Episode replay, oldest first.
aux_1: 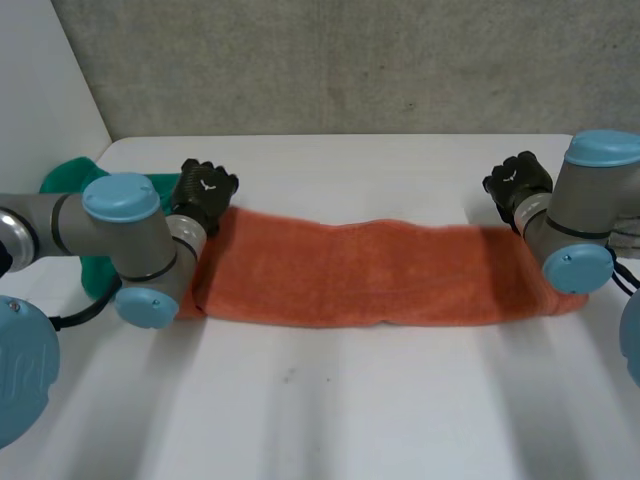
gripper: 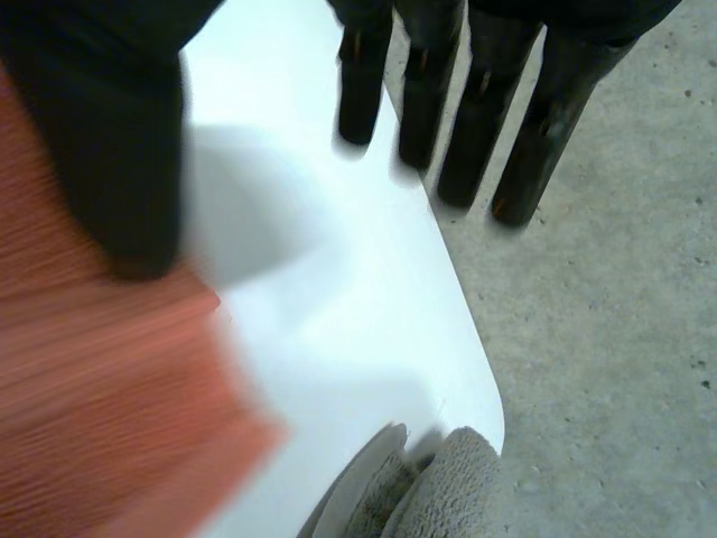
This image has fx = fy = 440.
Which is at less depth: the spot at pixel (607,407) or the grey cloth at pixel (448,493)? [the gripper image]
The grey cloth at pixel (448,493).
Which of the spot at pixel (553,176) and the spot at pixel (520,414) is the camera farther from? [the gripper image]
The spot at pixel (520,414).
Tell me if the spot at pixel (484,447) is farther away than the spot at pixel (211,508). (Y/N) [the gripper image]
Y.
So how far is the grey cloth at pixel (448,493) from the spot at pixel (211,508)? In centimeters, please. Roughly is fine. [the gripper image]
~13 cm.
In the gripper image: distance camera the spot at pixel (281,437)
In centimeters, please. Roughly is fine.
~20 cm.
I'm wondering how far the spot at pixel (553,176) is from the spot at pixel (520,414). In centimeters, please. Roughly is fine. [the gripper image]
~29 cm.
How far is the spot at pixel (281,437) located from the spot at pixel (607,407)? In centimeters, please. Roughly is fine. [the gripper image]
~45 cm.
